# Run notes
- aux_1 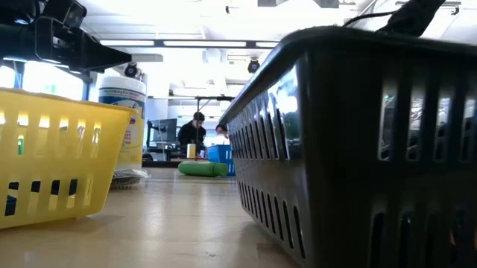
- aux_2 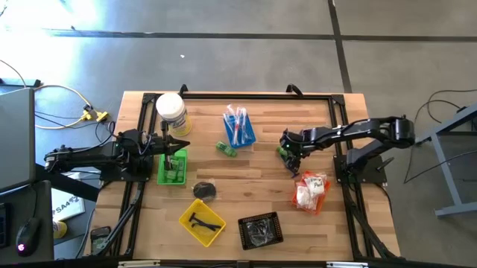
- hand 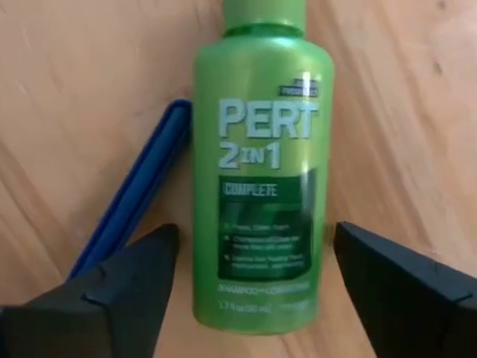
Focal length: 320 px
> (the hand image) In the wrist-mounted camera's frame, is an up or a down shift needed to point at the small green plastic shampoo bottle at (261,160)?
Up.
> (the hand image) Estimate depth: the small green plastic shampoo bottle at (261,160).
0.077 m.
